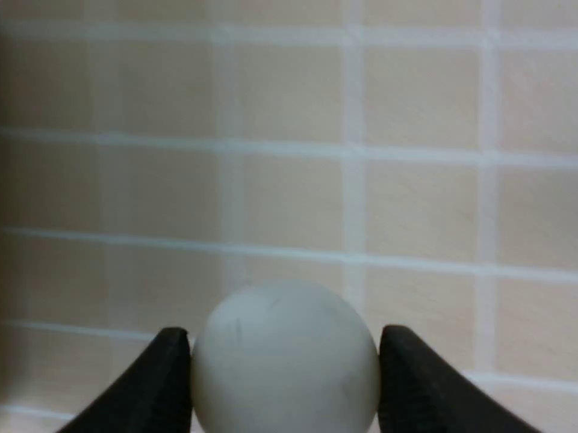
<question>In this photo, does point (121, 343) lie less than 20 inches from the point the shot was taken from?</question>
<answer>yep</answer>
<question>Compared with the lifted ball at (284, 355), is point (31, 263) closer to the camera?</question>
<answer>nope</answer>
<question>Depth to point (308, 317), please. Reply in plain English.</question>
<answer>The camera is 4.2 inches from point (308, 317).</answer>
<question>Along the viewing direction, how far away is point (159, 204)? Reply in plain English.</question>
<answer>It's 8.5 inches away.</answer>
<question>What distance separates point (326, 172) from the camera? Reply in plain English.</question>
<answer>Maybe 8.2 inches.</answer>
<question>What depth does the camera see point (264, 216) at? Reply in plain English.</question>
<answer>It's about 8.4 inches away.</answer>
